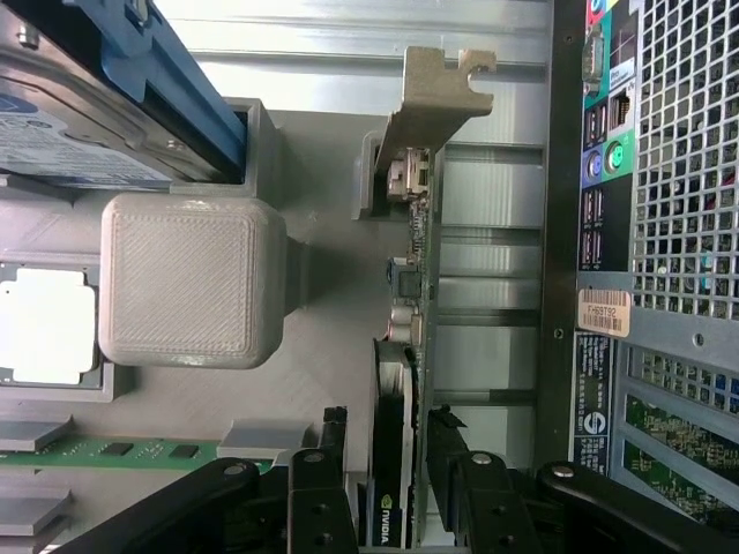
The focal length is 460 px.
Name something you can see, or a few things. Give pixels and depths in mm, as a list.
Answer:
- pale bracket [433, 97]: 94 mm

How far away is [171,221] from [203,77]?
74 millimetres

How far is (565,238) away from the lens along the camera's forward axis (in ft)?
0.67

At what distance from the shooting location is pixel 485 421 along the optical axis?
0.733 feet

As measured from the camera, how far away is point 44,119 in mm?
107

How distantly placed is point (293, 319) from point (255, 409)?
0.05 meters

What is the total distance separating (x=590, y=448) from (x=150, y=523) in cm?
19.5

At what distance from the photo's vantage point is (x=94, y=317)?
19.6cm

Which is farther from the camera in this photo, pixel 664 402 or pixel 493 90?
pixel 493 90

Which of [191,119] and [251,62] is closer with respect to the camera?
[191,119]

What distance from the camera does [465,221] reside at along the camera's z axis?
0.726 ft

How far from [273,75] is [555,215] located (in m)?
0.15

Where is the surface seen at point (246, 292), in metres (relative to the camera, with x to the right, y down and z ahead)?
(-0.020, 0.002, 0.073)

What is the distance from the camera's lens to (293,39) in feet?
0.71

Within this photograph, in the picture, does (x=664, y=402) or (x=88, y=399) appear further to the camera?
(x=88, y=399)

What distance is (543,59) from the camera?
220mm

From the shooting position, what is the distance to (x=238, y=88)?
21.7 cm

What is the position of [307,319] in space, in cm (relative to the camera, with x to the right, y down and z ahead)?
(-2.9, 1.7, 21.5)
